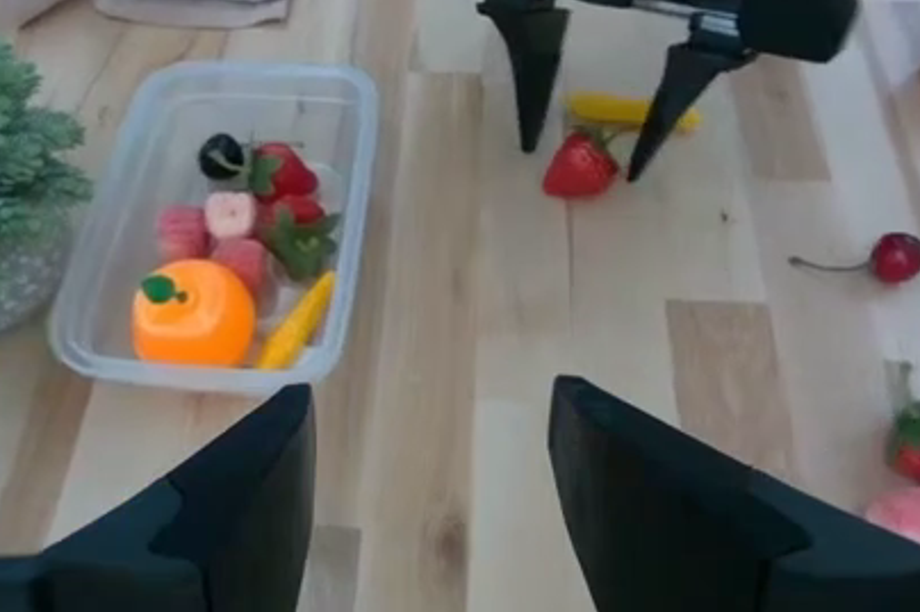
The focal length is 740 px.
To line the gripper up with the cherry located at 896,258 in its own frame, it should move 230 mm to the right and 45 mm down.
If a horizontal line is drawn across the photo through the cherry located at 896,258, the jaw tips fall below it.
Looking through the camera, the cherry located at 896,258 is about 328 mm away.
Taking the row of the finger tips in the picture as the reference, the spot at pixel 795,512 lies below it.
